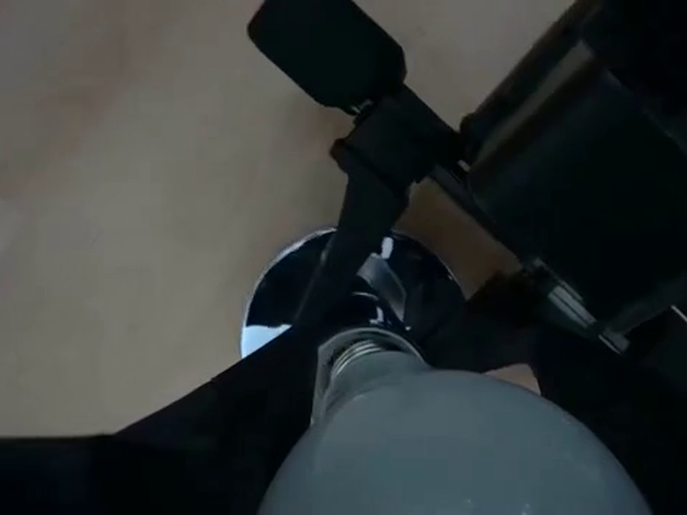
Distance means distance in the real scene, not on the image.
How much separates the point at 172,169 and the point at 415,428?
0.637ft

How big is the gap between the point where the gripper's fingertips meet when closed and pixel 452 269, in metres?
0.124

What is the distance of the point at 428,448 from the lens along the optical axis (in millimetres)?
59

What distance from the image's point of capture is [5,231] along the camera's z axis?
0.226 metres

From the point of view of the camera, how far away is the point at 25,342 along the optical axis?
0.232m

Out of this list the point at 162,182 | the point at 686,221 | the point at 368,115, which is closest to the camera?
the point at 686,221

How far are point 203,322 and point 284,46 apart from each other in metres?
0.143

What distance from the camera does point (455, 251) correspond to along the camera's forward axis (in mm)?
225

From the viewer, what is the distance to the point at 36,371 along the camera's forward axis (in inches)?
9.20

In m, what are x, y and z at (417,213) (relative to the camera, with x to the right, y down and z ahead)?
(0.036, -0.021, 0.223)

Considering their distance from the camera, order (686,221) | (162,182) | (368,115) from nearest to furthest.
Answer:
1. (686,221)
2. (368,115)
3. (162,182)

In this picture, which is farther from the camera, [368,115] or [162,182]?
[162,182]

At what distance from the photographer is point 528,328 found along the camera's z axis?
6.27 inches

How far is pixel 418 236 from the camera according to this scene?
22.4 centimetres

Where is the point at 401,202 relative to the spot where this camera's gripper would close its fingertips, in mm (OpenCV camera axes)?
(-1, -36, 34)

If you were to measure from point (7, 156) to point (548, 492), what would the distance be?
25.5 cm

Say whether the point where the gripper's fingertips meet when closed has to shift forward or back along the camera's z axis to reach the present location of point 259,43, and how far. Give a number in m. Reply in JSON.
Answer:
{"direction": "forward", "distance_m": 0.026}

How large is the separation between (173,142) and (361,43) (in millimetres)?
124

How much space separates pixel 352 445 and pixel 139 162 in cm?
19.8

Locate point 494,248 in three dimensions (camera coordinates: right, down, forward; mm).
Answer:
(75, -5, 225)

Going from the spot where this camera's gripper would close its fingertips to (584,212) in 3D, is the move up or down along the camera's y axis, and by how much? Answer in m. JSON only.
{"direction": "up", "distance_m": 0.028}

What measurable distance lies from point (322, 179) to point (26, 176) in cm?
13.5

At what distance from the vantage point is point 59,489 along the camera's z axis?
1.50 inches

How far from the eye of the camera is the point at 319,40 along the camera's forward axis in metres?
0.130

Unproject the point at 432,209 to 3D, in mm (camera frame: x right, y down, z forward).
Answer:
(44, -23, 223)

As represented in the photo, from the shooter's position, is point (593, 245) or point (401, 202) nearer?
point (593, 245)

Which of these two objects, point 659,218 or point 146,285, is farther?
point 146,285
